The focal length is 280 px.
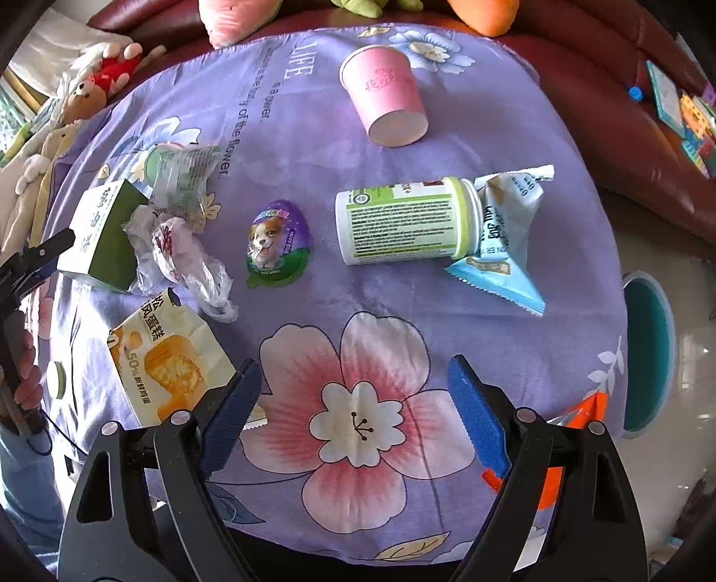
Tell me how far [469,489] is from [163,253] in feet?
0.95

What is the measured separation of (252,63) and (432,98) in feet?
0.91

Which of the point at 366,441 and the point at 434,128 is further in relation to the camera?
the point at 434,128

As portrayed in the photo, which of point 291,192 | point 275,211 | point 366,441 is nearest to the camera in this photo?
point 366,441

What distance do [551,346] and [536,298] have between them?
6.8cm

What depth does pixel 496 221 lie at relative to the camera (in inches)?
5.73

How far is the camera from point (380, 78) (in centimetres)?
17.9

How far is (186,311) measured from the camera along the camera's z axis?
16.2 cm

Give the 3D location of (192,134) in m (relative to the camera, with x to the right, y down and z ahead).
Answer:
(-0.199, -0.191, 0.258)

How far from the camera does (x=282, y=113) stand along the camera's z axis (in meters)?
0.25

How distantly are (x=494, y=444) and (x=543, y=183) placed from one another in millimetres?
244

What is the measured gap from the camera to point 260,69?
0.929ft

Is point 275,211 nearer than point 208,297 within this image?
No

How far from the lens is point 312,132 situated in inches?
9.33

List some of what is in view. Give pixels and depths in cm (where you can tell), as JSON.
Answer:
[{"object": "teal bin", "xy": [649, 354]}, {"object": "blue snack bag", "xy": [501, 237], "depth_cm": 14.4}, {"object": "orange wrapper", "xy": [582, 417]}, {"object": "crushed clear cup", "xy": [179, 168]}, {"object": "yellow cake wrapper", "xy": [166, 358], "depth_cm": 15.1}, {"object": "pink paper cup", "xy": [387, 96], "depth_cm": 17.9}]

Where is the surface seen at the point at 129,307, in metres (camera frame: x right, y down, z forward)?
(-0.221, 0.019, 0.204)

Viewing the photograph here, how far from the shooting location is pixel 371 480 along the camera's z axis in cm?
15.9

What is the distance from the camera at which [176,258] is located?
17.3 cm
